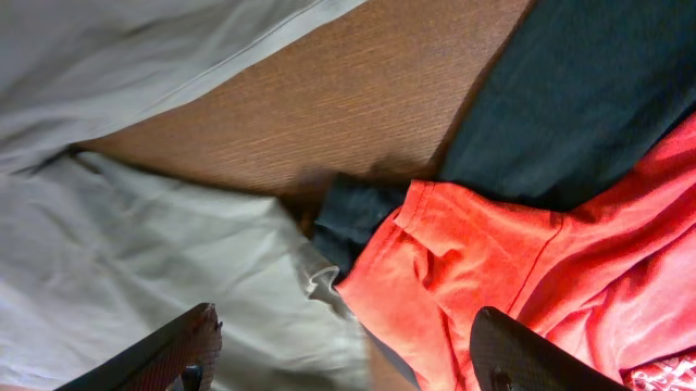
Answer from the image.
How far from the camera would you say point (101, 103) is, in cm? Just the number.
26.0

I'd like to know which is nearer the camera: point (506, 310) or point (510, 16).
point (510, 16)

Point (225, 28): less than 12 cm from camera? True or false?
False

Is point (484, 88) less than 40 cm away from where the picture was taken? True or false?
True

